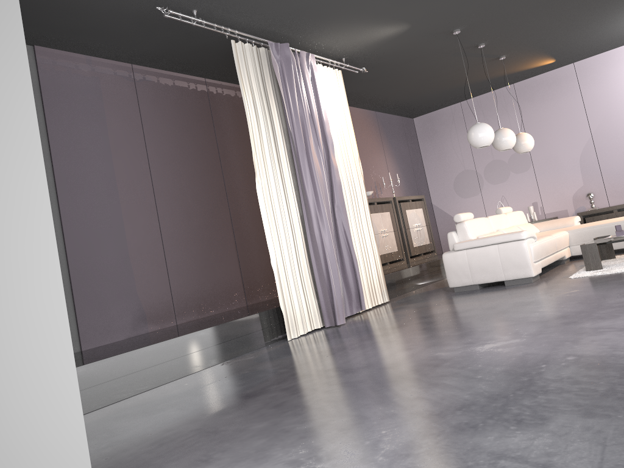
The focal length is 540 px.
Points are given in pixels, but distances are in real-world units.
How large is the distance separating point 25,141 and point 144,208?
3.45m

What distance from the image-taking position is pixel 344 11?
5.34 meters

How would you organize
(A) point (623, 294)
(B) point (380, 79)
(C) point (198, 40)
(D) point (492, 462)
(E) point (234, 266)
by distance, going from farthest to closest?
(B) point (380, 79) → (E) point (234, 266) → (C) point (198, 40) → (A) point (623, 294) → (D) point (492, 462)

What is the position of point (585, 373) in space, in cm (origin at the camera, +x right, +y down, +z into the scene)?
(113, 69, 223)

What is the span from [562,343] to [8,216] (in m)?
2.64

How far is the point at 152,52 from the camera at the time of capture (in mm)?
5392

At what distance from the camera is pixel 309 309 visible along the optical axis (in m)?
5.15

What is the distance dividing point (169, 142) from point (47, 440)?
4.13 metres

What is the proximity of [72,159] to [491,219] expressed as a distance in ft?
16.0

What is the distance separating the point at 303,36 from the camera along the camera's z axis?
18.8ft

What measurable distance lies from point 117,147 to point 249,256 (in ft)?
6.45

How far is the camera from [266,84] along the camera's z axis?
5394 mm

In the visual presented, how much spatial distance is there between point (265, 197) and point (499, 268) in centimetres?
257

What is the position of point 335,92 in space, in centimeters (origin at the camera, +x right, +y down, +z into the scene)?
(28, -135, 637)

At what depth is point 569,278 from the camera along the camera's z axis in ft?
17.3

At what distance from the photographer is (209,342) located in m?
4.32

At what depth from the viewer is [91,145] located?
5.00 metres

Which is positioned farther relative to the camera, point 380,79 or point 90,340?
point 380,79

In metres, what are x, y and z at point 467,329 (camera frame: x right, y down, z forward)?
(1.06, 0.84, 3.68)

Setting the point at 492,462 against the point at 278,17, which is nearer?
the point at 492,462

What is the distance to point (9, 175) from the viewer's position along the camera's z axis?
2.01 metres

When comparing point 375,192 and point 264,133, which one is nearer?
point 264,133

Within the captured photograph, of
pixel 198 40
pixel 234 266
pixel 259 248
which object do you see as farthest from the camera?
pixel 259 248
